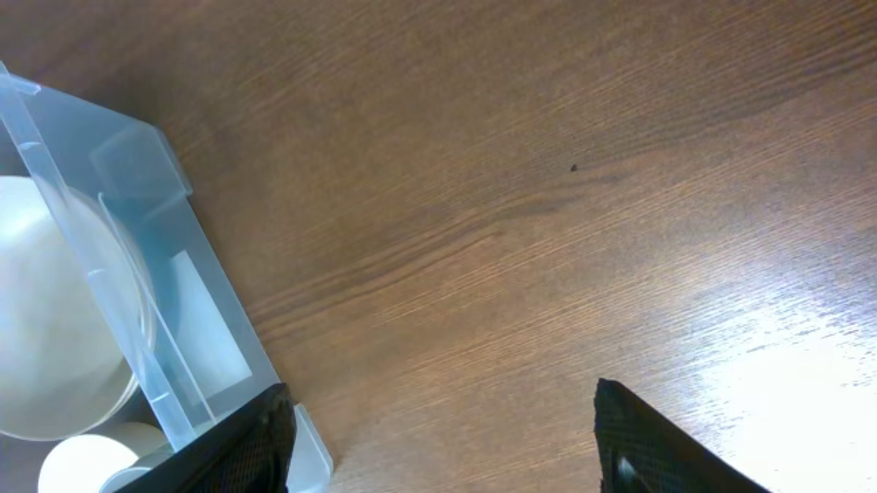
1. The container @ (92,155) sits on which side of the fingers, left or right?
left
2. After going 0.38 metres forward, am I still short of the container @ (92,155)? Reply YES or NO.
NO
